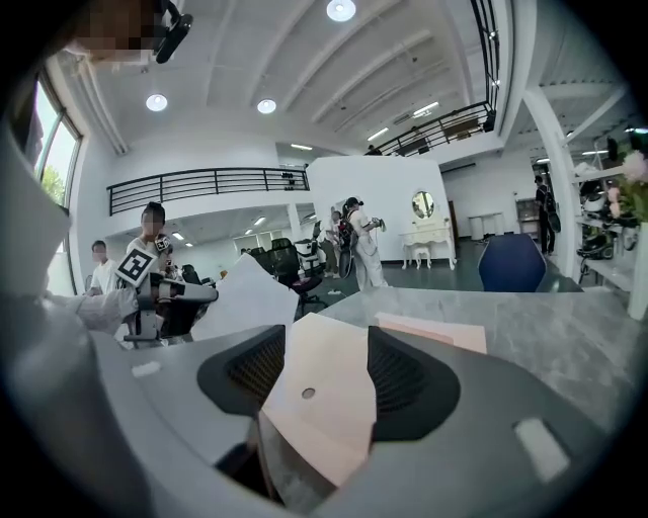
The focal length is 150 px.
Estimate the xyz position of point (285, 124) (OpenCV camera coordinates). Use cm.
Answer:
(-150.7, -491.8, 473.2)

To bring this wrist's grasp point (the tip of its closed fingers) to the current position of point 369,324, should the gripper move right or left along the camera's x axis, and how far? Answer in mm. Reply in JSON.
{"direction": "right", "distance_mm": 142}

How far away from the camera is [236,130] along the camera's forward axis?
3717 mm

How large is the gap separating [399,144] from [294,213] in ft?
13.467

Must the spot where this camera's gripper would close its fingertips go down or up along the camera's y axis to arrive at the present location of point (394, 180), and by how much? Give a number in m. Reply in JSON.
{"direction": "up", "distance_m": 1.677}

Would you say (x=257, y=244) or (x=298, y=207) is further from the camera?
(x=257, y=244)

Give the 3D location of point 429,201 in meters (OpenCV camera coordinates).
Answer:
(2.099, -1.035, 2.622)

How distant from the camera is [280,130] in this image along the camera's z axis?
466.2cm

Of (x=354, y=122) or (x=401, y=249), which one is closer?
(x=401, y=249)

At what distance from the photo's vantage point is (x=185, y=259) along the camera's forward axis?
5251 mm

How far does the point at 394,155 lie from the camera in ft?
14.174

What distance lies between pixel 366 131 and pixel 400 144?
3.652 meters

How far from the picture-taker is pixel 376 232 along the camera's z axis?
369.1 centimetres

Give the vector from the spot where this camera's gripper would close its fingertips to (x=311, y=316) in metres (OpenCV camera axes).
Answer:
(-0.043, 0.185, 0.450)

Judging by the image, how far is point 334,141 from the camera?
6224 millimetres

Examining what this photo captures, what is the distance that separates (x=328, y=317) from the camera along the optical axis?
0.533 m

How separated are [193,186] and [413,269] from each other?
5.667 meters

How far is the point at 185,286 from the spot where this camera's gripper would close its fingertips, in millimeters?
257

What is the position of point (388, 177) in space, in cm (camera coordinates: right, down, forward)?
(144.5, -172.8, 312.1)

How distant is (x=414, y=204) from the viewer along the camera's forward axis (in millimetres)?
2862

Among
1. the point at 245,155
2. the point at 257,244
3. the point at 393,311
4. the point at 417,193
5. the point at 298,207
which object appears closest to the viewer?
the point at 393,311

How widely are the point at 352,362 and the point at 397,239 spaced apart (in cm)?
350.0

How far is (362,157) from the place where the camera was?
134.60 inches

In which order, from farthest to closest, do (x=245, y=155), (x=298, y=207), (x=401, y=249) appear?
1. (x=298, y=207)
2. (x=245, y=155)
3. (x=401, y=249)

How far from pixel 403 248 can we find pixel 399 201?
1.037 m

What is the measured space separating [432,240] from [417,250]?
36.6 cm
